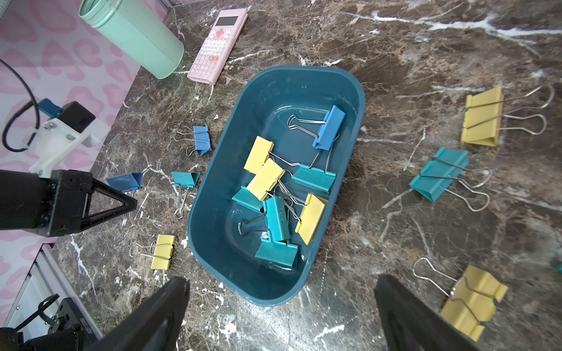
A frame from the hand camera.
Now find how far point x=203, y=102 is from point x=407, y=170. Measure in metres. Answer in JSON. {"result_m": 0.375}
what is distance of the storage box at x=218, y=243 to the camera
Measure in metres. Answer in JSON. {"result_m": 0.269}
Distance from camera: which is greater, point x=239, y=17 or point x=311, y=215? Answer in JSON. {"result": "point x=239, y=17"}
